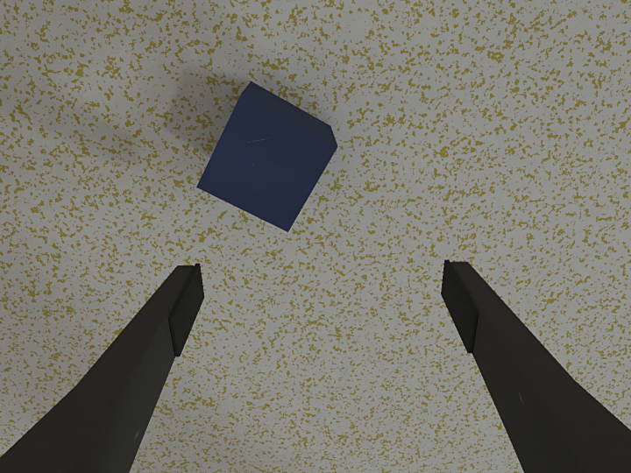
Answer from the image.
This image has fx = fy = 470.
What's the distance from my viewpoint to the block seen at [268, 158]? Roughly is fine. It's 6 in away.
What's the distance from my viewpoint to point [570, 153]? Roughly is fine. It's 7 in away.
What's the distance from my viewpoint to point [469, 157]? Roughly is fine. It's 7 in away.
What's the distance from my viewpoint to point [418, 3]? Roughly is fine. It's 6 in away.
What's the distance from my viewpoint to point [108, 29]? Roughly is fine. It's 6 in away.
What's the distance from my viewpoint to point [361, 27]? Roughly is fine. It's 6 in away.
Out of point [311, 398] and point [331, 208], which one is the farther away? Point [311, 398], I'd say.
